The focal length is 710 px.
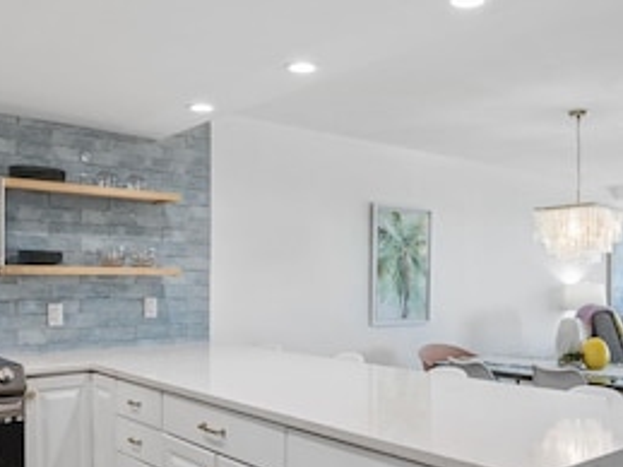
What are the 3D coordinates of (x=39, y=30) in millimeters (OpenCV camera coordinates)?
(-923, -695, 2697)

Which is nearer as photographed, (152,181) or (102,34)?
(102,34)

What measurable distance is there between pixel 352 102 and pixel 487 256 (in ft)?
8.02

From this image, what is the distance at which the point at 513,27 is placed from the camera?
302 cm

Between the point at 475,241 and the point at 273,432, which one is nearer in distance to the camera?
the point at 273,432

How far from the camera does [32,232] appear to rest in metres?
3.80

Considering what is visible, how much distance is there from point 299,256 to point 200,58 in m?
2.12

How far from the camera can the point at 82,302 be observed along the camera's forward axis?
3902 millimetres

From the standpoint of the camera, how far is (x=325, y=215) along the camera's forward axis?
501 centimetres

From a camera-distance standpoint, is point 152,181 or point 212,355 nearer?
point 212,355

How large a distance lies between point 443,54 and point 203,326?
210 cm

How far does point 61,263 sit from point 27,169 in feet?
1.59

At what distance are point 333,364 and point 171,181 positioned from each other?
1.78m

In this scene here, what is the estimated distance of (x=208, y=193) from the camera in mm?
4433

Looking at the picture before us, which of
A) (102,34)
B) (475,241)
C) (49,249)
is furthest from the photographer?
(475,241)

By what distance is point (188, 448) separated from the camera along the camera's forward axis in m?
2.44

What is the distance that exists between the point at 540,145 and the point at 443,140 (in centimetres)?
78

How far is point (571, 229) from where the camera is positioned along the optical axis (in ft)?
16.3

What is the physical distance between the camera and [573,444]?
1.50 meters

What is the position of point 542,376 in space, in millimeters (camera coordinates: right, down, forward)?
(1378, 850, 3990)

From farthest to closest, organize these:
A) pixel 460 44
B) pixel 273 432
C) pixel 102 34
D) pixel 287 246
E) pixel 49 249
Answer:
pixel 287 246 → pixel 49 249 → pixel 460 44 → pixel 102 34 → pixel 273 432

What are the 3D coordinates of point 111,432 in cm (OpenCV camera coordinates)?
(-83, 85, 309)

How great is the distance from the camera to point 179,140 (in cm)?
434
